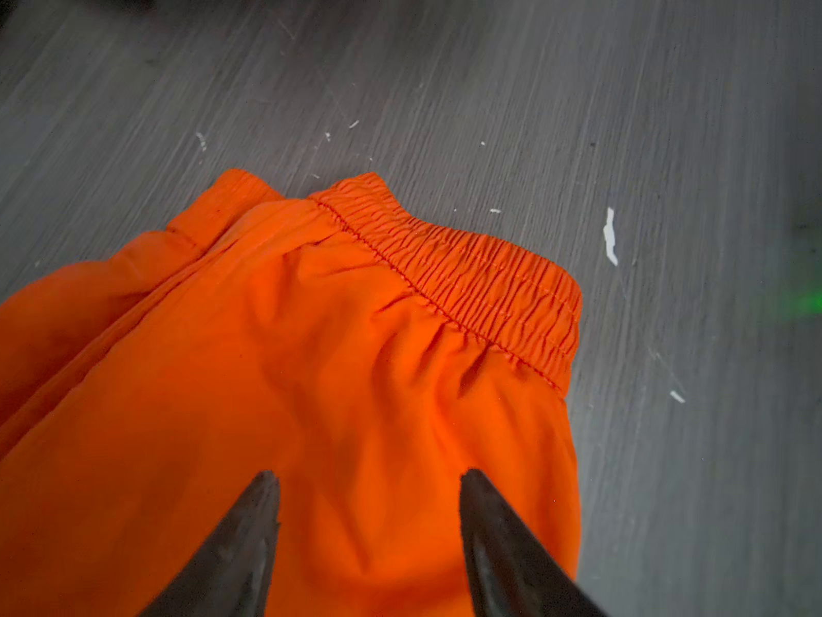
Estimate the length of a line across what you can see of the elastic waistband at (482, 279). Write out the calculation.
Actual size ≈ 14.5 cm
Edge pixels: (338, 183), (578, 342)
Size in pixels = √((578 − 338)² + (342 − 183)²) = 288 px
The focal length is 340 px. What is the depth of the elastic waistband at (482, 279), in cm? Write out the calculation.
Depth = focal length × actual size / size in pixels = 340 × 14.5 / 288 = 17.1 cm
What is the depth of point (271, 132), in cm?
20.4
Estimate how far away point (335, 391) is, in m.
0.16
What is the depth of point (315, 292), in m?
0.16
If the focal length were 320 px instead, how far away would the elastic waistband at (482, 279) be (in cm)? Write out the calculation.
Depth = focal length × actual size / size in pixels = 320 × 14.5 / 288 = 16.1 cm
